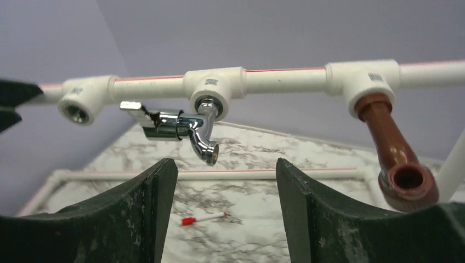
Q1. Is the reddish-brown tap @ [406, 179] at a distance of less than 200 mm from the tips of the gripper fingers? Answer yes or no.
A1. Yes

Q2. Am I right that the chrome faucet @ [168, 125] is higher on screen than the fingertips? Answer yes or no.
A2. Yes.

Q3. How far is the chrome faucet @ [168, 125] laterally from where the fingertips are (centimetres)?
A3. Estimate: 4.8 cm to the left.

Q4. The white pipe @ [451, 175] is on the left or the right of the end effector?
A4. Right.

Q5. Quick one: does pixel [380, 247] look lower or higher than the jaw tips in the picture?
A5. Pixel [380, 247] is lower in the picture.

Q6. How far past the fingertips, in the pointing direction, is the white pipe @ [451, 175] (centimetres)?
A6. Approx. 7.7 cm.

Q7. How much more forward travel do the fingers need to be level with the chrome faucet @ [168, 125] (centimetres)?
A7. The chrome faucet @ [168, 125] is 4.8 cm ahead.

